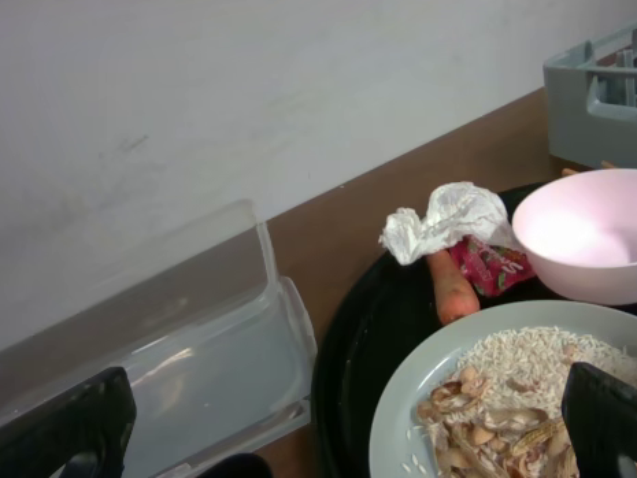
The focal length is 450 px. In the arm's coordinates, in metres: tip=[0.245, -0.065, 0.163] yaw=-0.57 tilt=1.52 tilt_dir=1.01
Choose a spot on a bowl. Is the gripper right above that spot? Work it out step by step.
Bowl: at (607, 225)
Where the gripper would land: below the image
Error right in the image ≈ 0.163 m
Error up in the image ≈ 0.246 m
Image right, in the arm's axes = (cos(yaw), sin(yaw)) = (cos(-0.57), sin(-0.57)) = (0.842, -0.540)
Image up, in the arm's axes = (-sin(yaw), cos(yaw)) = (0.540, 0.842)
Move = error right × image right + error up × image up = 0.163 × (0.842, -0.540) + 0.246 × (0.540, 0.842) = (0.270, 0.119) m
New position = tip + move = (0.245, -0.065) + (0.270, 0.119) = (0.515, 0.054) m
Distance to move = √(0.270² + 0.119²) = 0.295 m
Lined up (within 0.02 m)? 0.295 ≥ 0.02, so no
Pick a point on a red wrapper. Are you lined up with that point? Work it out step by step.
Red wrapper: at (495, 266)
Where the gripper would land: below the image
Error right in the image ≈ 0.068 m
Error up in the image ≈ 0.236 m
Image right, in the arm's axes = (cos(yaw), sin(yaw)) = (cos(-0.57), sin(-0.57)) = (0.842, -0.540)
Image up, in the arm's axes = (-sin(yaw), cos(yaw)) = (0.540, 0.842)
Move = error right × image right + error up × image up = 0.068 × (0.842, -0.540) + 0.236 × (0.540, 0.842) = (0.185, 0.162) m
New position = tip + move = (0.245, -0.065) + (0.185, 0.162) = (0.430, 0.097) m
Distance to move = √(0.185² + 0.162²) = 0.246 m
Lined up (within 0.02 m)? 0.246 ≥ 0.02, so no
